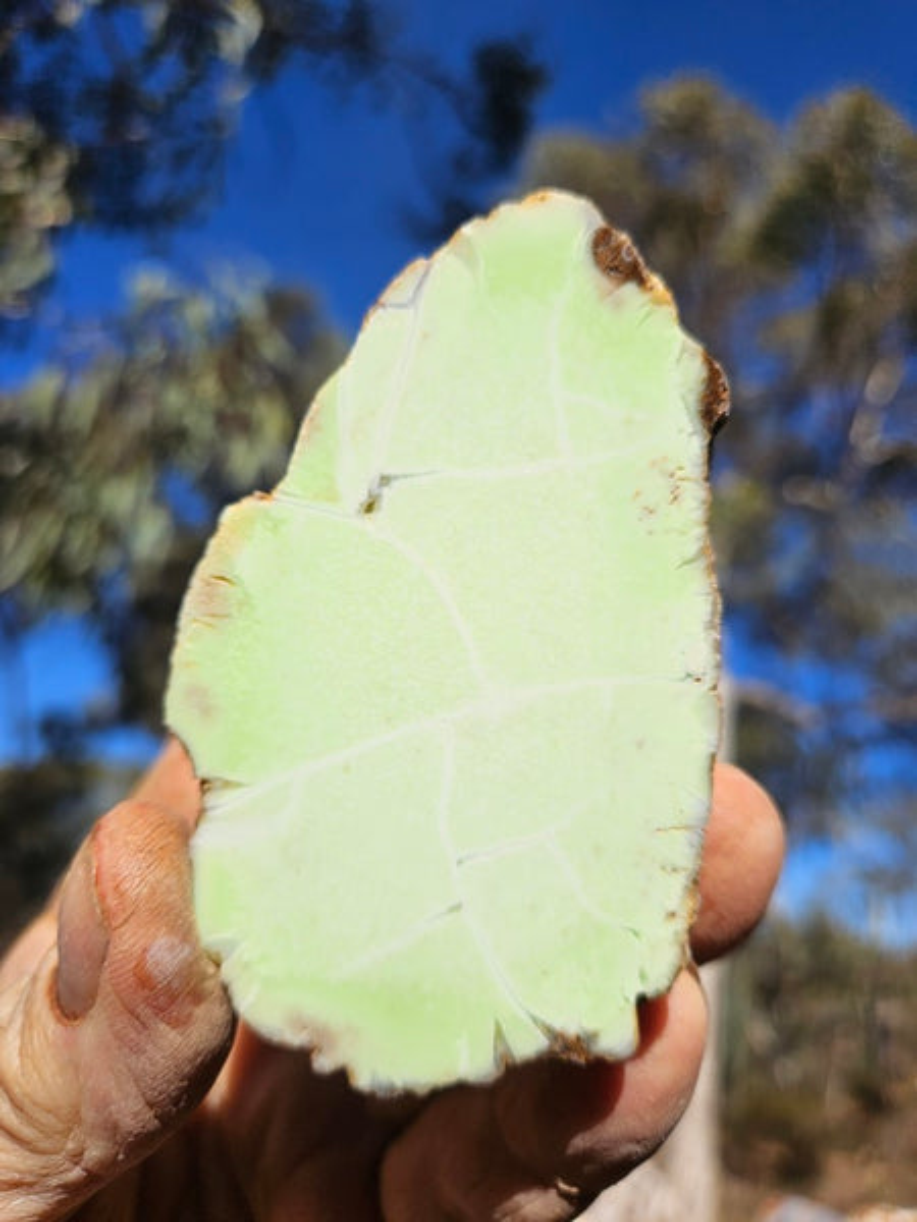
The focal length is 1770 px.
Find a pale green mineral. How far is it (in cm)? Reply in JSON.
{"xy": [467, 669], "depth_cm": 18.9}
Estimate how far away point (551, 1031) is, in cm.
18.5
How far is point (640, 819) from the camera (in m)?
0.19
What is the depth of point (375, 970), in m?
0.18
